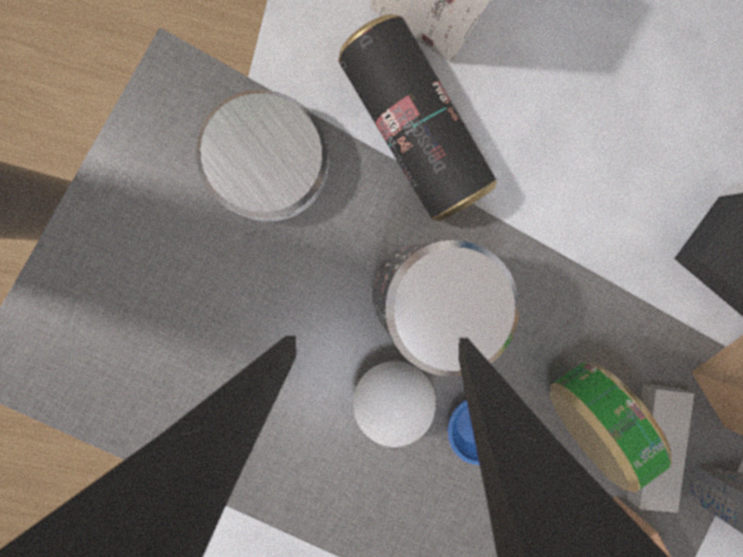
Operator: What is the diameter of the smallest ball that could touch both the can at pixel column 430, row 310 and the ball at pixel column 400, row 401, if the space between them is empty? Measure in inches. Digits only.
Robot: 0.5
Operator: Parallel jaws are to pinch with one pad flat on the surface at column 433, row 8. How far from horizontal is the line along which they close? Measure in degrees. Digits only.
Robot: 0
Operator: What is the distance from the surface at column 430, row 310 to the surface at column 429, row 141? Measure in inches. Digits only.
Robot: 4.7
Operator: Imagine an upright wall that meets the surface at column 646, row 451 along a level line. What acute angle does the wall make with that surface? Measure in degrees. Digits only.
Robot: 86
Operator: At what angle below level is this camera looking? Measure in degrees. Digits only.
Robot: 85
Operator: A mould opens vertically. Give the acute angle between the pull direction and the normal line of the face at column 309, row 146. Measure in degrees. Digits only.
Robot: 0
